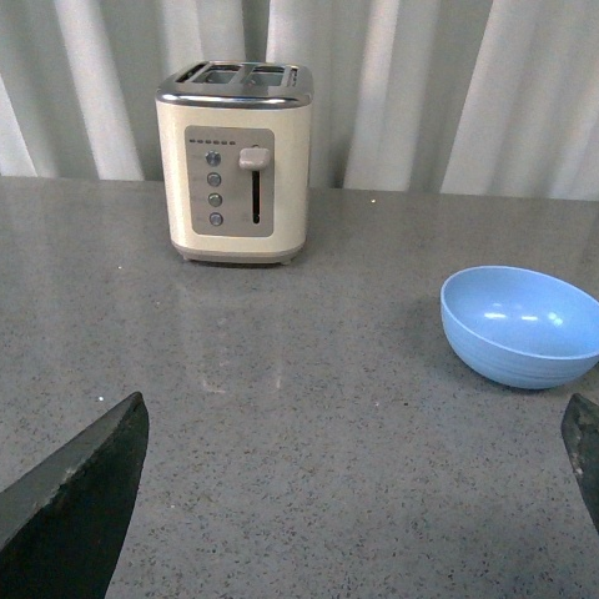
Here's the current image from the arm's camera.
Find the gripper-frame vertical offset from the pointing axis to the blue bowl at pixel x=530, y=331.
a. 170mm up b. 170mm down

b. 170mm down

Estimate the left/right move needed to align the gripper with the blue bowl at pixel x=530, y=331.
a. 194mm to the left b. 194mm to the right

b. 194mm to the right

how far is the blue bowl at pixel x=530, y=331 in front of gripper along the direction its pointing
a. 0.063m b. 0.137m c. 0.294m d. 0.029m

c. 0.294m

